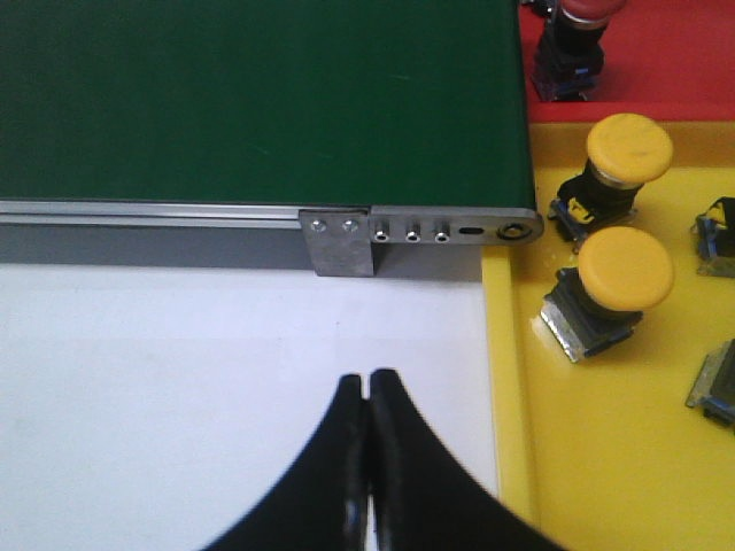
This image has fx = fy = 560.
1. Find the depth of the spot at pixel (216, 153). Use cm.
28.3
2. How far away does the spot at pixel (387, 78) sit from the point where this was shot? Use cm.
30.0
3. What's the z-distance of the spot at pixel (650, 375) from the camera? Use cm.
29.1
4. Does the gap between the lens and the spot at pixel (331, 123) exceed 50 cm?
Nope.
